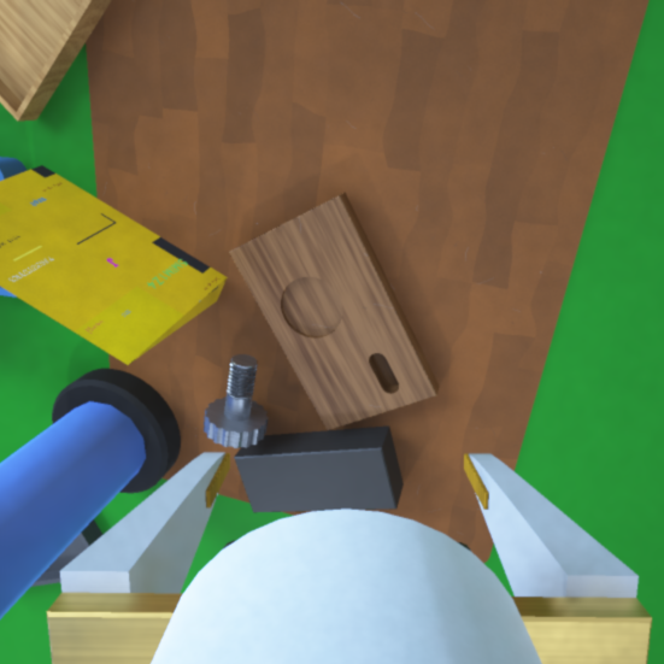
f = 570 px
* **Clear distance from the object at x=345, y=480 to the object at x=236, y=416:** 0.8 cm
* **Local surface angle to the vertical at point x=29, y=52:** 90 degrees
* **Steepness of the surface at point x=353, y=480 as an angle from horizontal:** 0 degrees
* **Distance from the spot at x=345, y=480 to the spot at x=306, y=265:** 12.9 cm
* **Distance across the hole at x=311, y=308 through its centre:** 3.6 cm
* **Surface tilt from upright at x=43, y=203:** 11 degrees
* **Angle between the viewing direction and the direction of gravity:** 28 degrees
